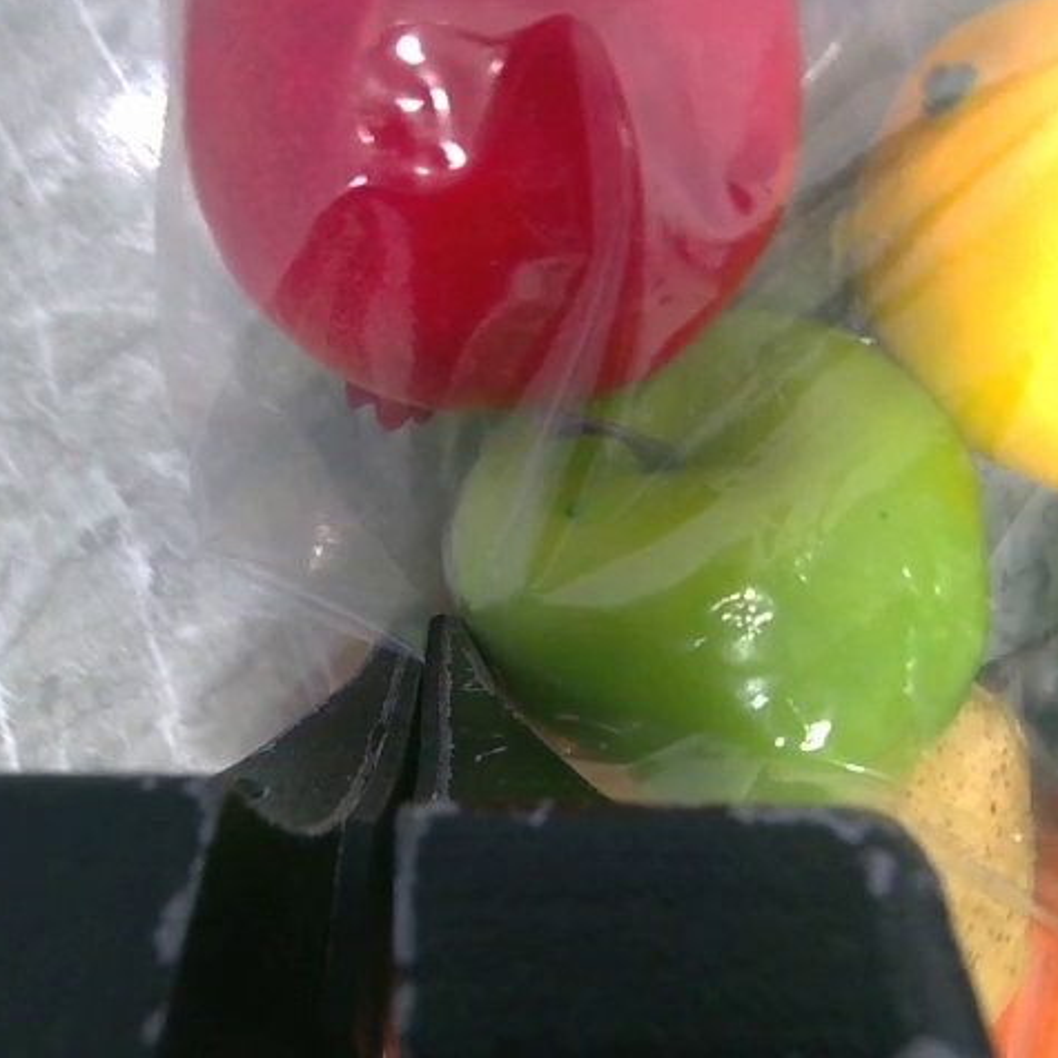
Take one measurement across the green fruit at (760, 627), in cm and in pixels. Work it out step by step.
Physical size ≈ 5.7 cm
Endpoints: (644, 381), (829, 771)
Size in pixels = sqrt((829 - 644)^2 + (771 - 381)^2) = 432 px
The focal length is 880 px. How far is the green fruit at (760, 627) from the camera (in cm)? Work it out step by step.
Distance = focal length * physical size / size in pixels = 880 * 5.7 / 432 = 11.6 cm
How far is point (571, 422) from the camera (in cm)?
12.2
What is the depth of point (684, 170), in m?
0.100
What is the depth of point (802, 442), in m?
0.116
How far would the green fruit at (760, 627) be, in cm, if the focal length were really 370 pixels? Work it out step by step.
Distance = focal length * physical size / size in pixels = 370 * 5.7 / 432 = 4.9 cm
